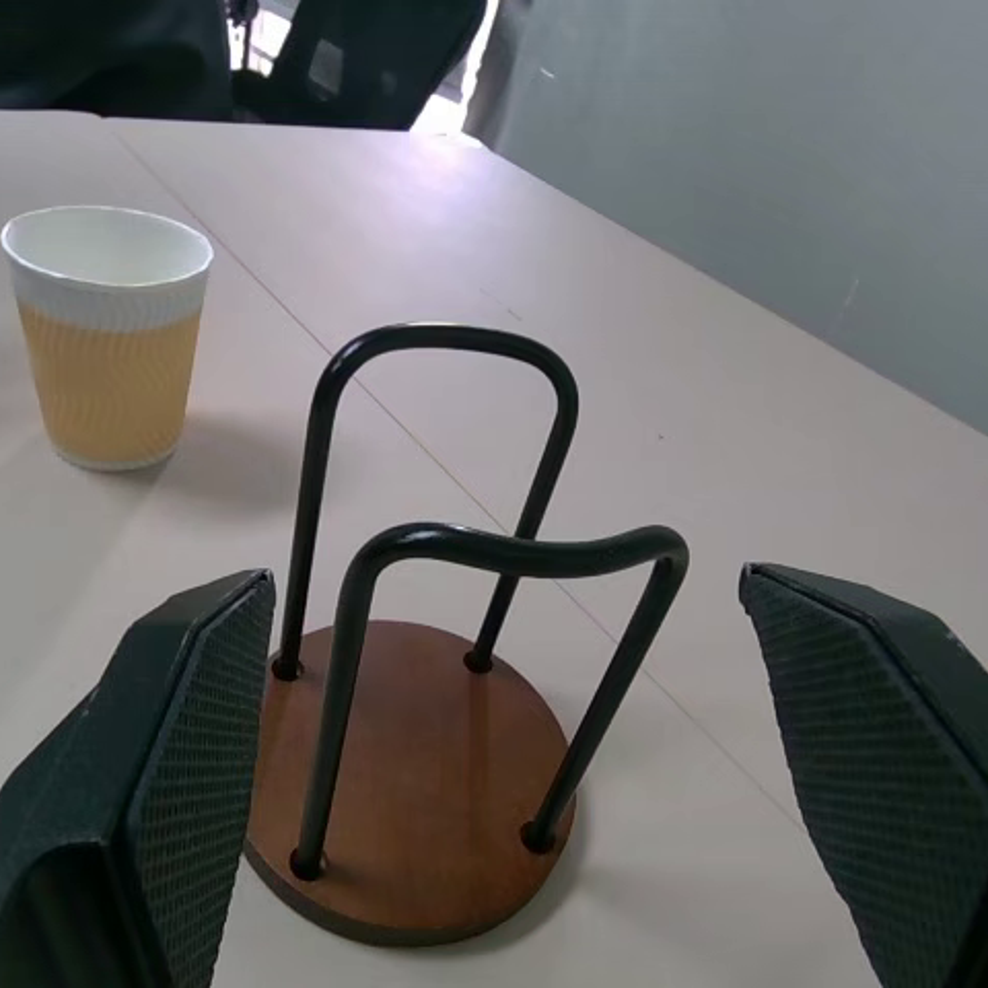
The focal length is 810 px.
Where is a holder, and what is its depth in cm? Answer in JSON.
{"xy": [418, 702], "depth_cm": 25.4}
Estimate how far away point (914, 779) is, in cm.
7.0
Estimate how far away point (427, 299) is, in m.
0.520
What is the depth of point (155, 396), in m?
0.316
